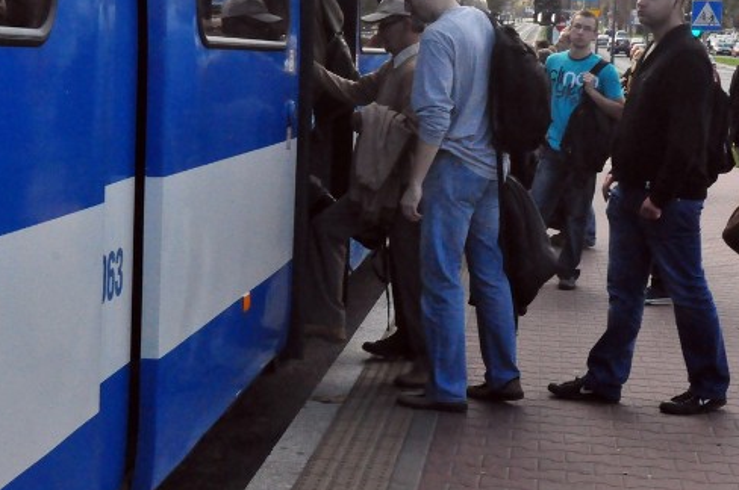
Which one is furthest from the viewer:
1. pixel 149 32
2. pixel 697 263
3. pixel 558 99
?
pixel 558 99

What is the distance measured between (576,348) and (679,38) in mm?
2504

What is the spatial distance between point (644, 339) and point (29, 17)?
5.72 metres

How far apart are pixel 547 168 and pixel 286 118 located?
424cm

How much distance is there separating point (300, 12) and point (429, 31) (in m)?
0.58

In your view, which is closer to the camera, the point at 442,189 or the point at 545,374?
the point at 442,189

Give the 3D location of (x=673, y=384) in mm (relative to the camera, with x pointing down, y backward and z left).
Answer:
(738, -6936, -1602)

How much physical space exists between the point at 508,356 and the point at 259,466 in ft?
4.68

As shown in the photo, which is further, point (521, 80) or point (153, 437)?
point (521, 80)

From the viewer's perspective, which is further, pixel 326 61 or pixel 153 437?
pixel 326 61

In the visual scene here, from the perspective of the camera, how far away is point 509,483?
528cm

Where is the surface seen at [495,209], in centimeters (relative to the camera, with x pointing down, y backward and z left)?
(-17, -609, -59)

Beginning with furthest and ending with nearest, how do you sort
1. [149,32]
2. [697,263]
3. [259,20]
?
[697,263]
[259,20]
[149,32]

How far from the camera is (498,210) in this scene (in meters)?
6.13

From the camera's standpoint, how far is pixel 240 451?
19.0 feet

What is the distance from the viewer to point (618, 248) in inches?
245

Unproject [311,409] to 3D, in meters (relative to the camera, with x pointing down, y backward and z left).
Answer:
(0.78, -6.29, 0.28)

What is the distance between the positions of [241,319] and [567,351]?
10.2 ft

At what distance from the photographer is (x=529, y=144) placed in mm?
5822

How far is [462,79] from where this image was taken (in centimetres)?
581

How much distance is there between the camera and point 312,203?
256 inches

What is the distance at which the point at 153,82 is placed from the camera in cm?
391

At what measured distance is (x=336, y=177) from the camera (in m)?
7.04
